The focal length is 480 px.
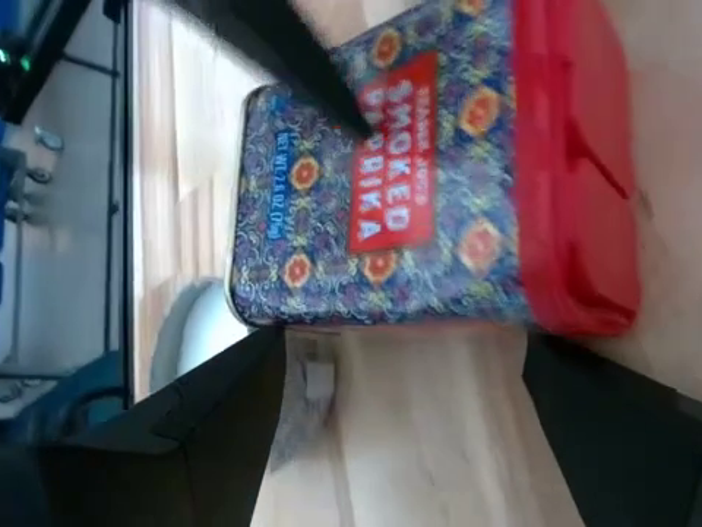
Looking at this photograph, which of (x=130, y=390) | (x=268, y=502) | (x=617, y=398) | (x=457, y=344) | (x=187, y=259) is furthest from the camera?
(x=130, y=390)

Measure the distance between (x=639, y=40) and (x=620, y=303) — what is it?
0.06 metres

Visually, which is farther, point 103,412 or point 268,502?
point 103,412

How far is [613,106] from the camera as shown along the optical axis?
8.8 centimetres

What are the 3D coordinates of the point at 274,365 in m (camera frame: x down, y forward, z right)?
(0.020, 0.092, -0.015)

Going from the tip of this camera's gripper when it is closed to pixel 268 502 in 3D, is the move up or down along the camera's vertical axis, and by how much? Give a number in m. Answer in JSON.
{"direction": "down", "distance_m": 0.062}

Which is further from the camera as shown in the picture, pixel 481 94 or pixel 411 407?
pixel 411 407

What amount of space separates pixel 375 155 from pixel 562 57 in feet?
0.12

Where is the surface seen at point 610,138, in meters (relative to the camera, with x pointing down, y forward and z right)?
(-0.023, 0.085, 0.048)

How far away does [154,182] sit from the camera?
26.1cm

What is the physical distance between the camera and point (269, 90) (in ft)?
0.37

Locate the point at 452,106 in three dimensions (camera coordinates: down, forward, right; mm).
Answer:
(-27, 81, 18)

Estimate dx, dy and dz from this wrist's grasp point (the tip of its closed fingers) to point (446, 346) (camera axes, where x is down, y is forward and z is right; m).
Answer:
(0.002, 0.014, 0.011)

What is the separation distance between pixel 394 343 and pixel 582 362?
5.8 centimetres

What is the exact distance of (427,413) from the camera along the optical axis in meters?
0.12

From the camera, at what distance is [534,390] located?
101mm

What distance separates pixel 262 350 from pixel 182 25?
24.7 cm

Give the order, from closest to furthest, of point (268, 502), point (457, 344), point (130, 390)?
point (457, 344), point (268, 502), point (130, 390)

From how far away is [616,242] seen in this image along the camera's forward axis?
0.276 feet

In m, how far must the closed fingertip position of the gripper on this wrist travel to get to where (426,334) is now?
0.02

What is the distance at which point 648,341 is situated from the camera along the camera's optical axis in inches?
3.62

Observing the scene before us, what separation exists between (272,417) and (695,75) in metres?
0.11

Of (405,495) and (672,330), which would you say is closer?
(672,330)

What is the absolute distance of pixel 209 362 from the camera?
83 millimetres

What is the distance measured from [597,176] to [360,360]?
0.09m

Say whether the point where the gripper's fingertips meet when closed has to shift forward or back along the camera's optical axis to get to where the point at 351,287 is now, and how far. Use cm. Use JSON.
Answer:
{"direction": "back", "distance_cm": 2.2}

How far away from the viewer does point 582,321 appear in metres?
0.07
